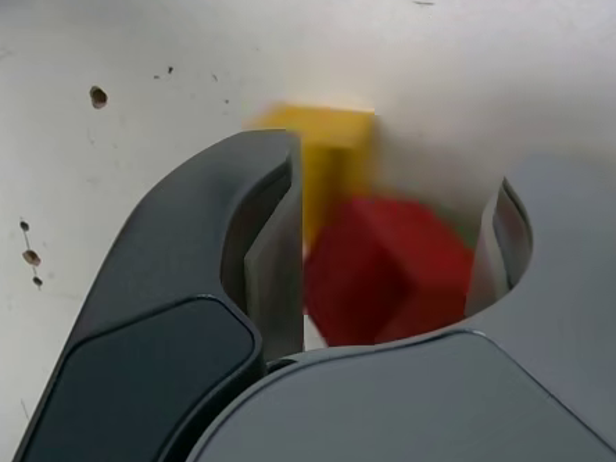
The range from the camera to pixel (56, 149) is 257 mm.
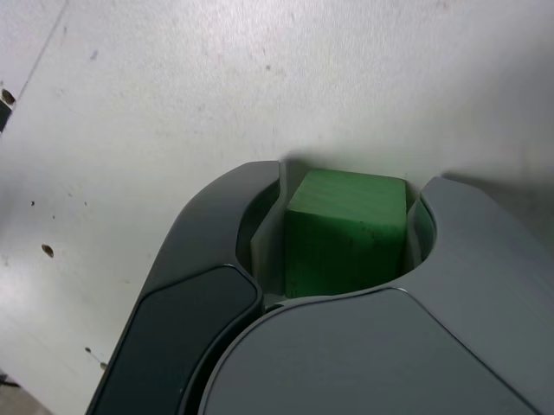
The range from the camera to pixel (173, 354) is 60 mm.
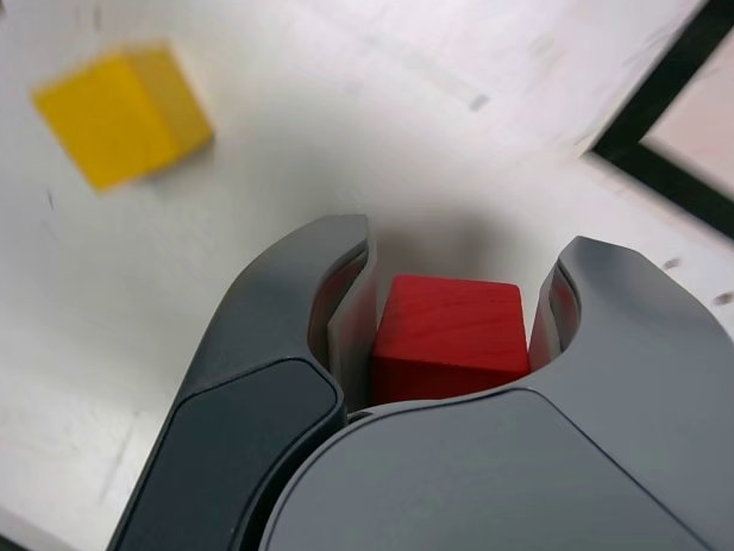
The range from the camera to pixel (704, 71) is 175 mm.
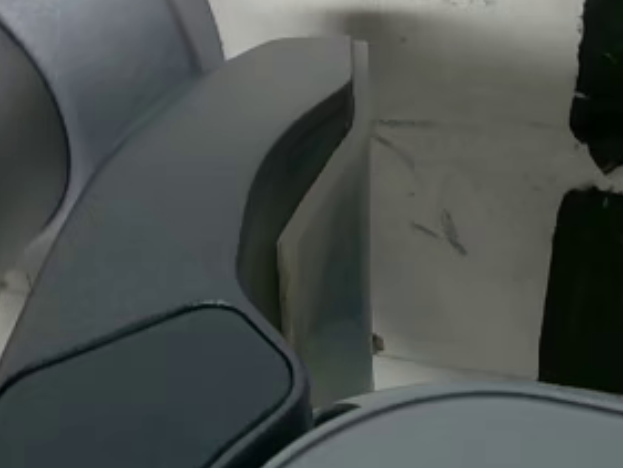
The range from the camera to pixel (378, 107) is 153 mm.
